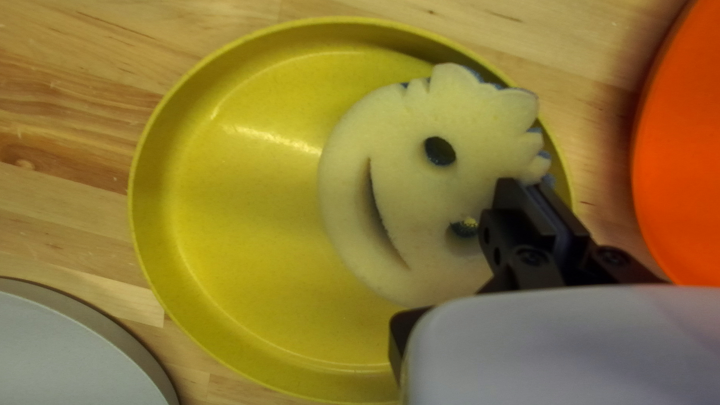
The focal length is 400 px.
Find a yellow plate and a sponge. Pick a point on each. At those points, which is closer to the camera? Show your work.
Yellow plate: at (240, 218), depth ≈ 24.6 cm
Sponge: at (416, 180), depth ≈ 16.7 cm
Comparison: 16.7 < 24.6
Closer to the camera: sponge
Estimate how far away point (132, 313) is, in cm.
29.2
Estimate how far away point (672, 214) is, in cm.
22.3
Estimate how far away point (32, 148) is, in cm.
24.0
